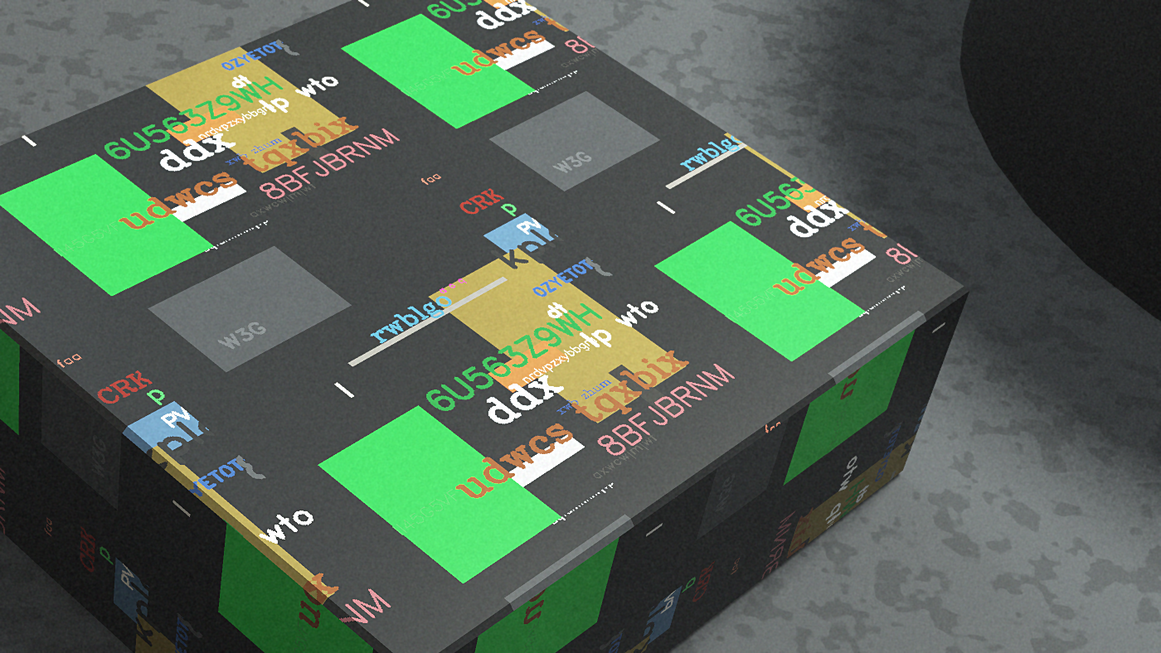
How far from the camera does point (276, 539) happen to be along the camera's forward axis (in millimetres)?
275

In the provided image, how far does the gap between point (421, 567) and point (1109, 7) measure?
0.189 m

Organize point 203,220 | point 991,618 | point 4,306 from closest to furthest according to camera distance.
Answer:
point 4,306 < point 203,220 < point 991,618

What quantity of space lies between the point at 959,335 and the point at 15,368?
174mm

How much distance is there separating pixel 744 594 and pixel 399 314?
0.234 ft

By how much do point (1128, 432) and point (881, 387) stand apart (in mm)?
71

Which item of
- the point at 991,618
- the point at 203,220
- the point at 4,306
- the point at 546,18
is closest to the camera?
the point at 4,306

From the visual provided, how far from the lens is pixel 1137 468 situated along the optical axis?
0.376 meters

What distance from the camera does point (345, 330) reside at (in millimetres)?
306

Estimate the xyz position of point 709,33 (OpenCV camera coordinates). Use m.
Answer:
(0.027, -0.061, 0.458)

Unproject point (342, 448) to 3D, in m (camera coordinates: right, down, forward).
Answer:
(-0.031, 0.016, 0.289)

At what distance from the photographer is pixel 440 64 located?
1.180 feet

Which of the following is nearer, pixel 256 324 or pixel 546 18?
pixel 256 324

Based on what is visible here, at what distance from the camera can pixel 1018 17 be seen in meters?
0.428

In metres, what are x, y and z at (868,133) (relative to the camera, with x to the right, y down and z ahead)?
(0.057, -0.039, 0.440)

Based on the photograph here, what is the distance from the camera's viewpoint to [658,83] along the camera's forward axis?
44.0 centimetres

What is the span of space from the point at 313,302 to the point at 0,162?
0.172 feet

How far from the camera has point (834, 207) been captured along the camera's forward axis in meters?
0.348

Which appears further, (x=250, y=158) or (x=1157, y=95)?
(x=1157, y=95)

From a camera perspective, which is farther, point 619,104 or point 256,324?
point 619,104

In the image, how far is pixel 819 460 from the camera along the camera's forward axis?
33.0cm

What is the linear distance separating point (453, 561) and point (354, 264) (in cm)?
5.8

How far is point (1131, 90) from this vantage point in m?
0.397
